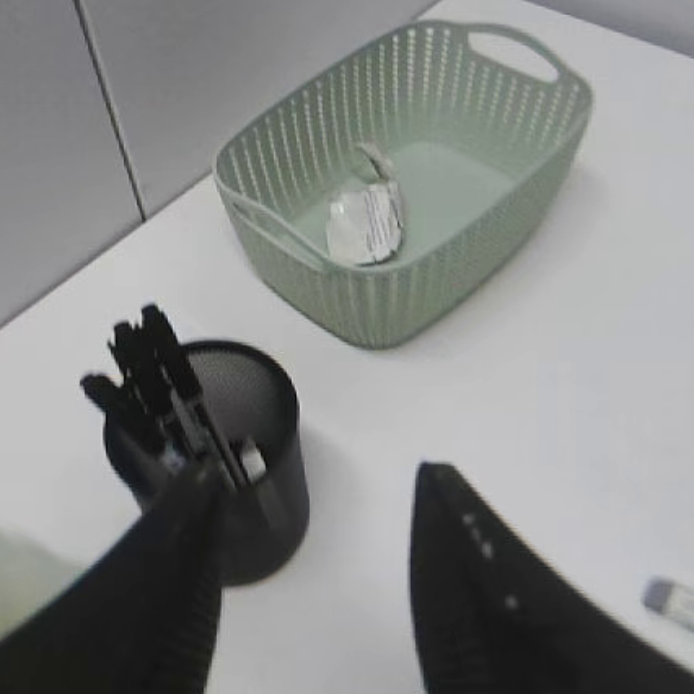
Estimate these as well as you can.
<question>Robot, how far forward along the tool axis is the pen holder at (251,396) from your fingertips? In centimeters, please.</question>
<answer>22.2cm forward.</answer>
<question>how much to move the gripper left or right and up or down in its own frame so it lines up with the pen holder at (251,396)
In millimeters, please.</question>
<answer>It's 24mm to the left and 95mm down in the gripper's frame.</answer>
